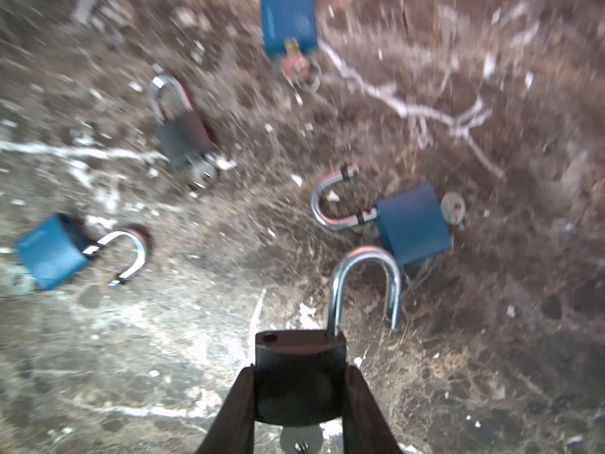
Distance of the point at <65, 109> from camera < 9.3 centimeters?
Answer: No
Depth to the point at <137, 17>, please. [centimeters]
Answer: 18.7
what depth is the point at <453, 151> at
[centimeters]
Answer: 18.9
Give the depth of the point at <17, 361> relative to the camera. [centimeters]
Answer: 17.3
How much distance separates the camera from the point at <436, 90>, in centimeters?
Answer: 19.1
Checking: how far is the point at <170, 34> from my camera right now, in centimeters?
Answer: 18.7
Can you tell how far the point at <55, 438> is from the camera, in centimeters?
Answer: 17.1
